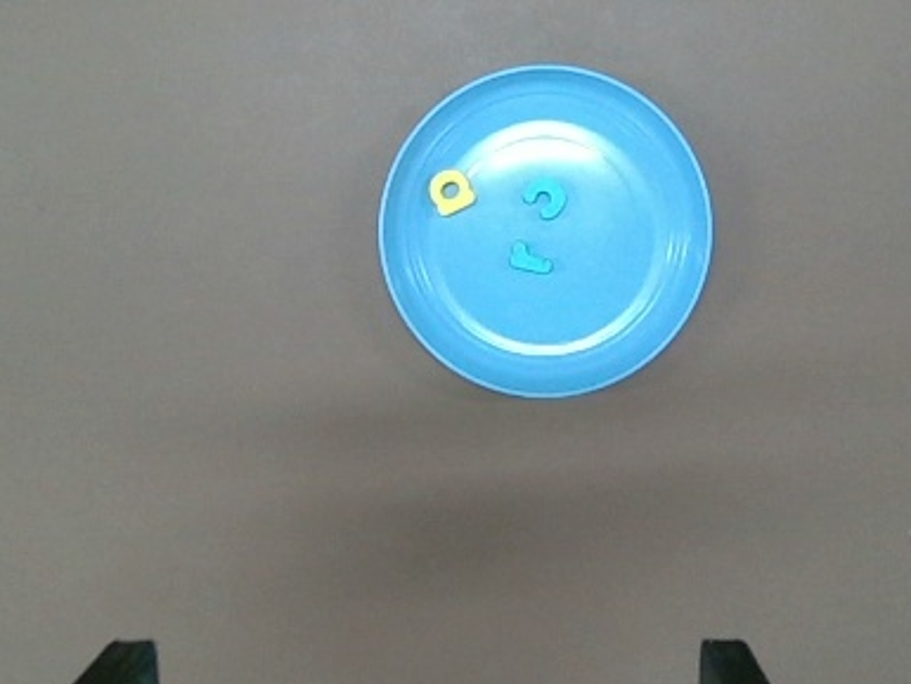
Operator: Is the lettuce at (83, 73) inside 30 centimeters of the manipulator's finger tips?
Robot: no lettuce visible
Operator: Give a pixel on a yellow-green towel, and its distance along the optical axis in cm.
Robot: not in frame
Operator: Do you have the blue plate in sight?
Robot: yes
